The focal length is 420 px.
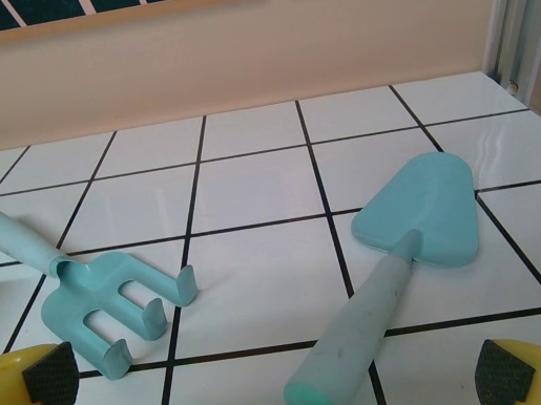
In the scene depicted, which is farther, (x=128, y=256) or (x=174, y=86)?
(x=174, y=86)

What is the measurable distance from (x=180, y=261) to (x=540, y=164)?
0.26 meters

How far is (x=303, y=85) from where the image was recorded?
0.47 meters

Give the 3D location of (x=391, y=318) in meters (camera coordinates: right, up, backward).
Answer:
(0.062, -0.060, -0.212)

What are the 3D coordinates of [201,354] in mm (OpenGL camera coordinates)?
(-36, -79, -213)

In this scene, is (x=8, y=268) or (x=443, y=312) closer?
(x=443, y=312)

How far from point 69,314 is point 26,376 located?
0.608 ft

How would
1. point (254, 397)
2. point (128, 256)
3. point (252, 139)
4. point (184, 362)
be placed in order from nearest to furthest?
point (254, 397), point (184, 362), point (128, 256), point (252, 139)

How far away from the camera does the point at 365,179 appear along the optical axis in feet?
1.03

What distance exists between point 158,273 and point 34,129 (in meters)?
0.33

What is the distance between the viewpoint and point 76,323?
0.776 feet

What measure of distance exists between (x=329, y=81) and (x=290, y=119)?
92 mm

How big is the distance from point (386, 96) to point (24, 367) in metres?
0.41

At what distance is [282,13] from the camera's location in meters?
0.43

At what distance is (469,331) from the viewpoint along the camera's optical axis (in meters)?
0.20

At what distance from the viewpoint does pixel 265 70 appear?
1.519 feet

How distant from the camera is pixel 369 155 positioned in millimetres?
340

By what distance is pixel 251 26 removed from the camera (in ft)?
1.44

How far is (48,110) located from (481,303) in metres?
0.47

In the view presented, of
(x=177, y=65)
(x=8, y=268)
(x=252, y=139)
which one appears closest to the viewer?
(x=8, y=268)

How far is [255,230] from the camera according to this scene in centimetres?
28.7

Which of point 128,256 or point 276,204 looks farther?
point 276,204

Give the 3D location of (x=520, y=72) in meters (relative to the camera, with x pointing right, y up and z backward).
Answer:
(0.264, 0.137, -0.439)
